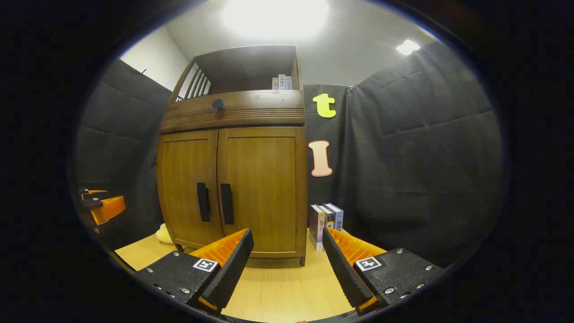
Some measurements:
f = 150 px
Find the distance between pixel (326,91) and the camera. Roughly 124.7 cm
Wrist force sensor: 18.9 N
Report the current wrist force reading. The wrist force reading is 18.9 N.
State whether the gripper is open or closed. The gripper is open.
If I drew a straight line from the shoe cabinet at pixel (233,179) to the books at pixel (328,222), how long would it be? Roughly 44.5 cm
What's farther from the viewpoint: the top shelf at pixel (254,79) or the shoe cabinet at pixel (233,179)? The top shelf
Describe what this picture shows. A wide-angle view past a gripper's jaws shows a brown cabinet with two doors and dark handles, with books on top and beside it, dark cloth behind, and a yellow letter t and an orange-edged letter l on the right.
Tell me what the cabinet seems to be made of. The cabinet seems to be made of wood.
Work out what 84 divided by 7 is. 84 divided by 7 is 12.
